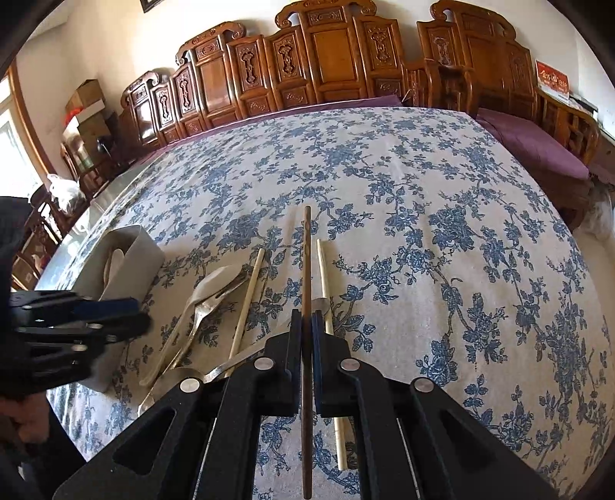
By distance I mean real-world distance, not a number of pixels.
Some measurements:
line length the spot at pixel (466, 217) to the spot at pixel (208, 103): 152.2cm
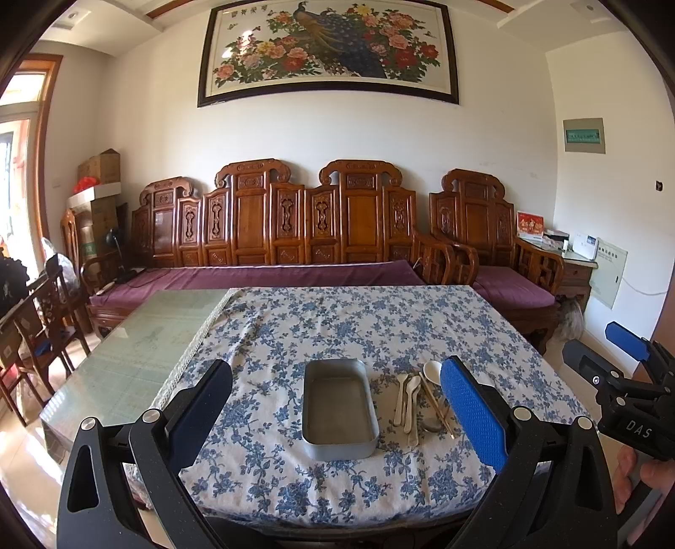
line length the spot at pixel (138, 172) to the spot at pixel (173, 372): 187.2cm
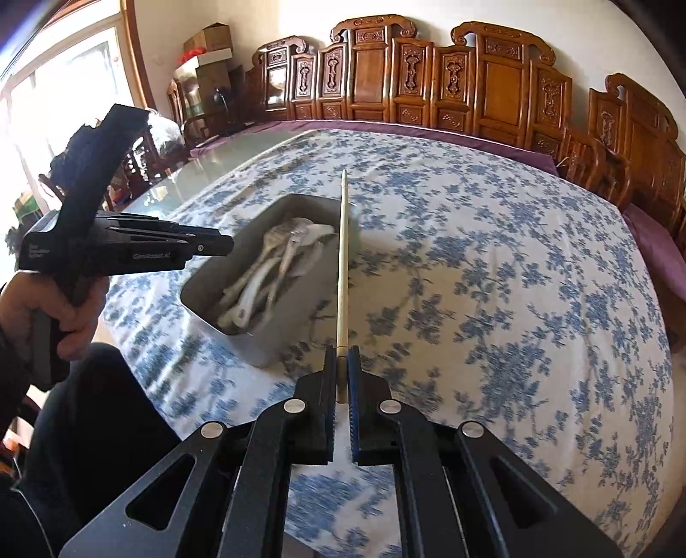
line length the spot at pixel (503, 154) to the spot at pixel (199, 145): 176.9cm
